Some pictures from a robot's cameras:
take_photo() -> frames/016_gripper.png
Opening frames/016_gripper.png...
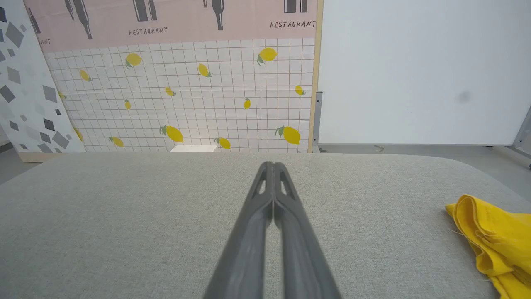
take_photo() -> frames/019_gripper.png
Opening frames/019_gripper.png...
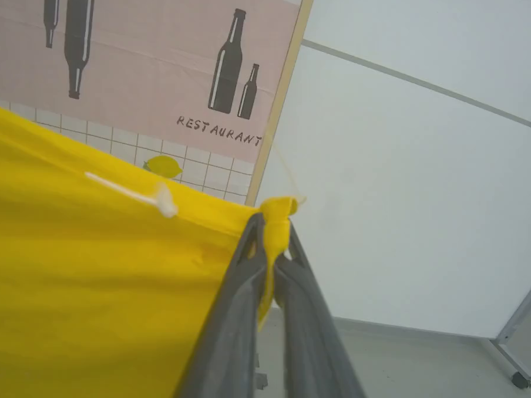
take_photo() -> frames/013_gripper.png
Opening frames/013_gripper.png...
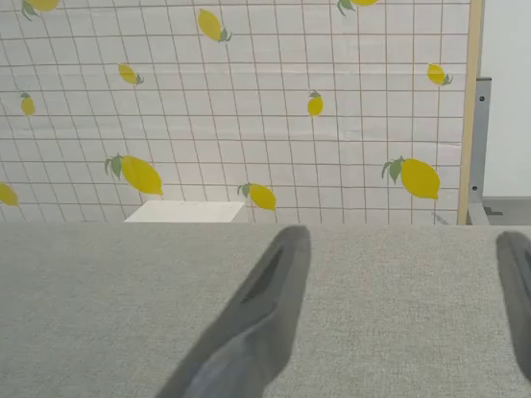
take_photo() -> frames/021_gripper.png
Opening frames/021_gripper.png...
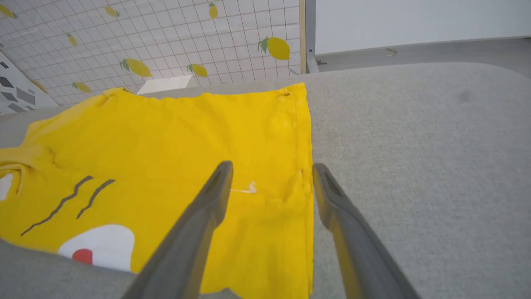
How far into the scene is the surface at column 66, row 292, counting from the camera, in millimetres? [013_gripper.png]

415mm

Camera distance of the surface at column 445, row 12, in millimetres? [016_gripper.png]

833mm

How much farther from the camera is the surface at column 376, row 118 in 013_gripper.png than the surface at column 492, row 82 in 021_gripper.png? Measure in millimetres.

614mm

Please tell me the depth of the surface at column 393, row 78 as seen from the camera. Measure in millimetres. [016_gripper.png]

975mm

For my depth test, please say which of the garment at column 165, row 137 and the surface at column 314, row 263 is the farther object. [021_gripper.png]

The garment at column 165, row 137

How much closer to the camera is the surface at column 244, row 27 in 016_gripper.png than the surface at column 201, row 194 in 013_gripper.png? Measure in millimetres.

287mm

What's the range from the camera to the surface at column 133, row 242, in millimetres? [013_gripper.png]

487mm

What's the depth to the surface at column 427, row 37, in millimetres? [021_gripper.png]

850mm

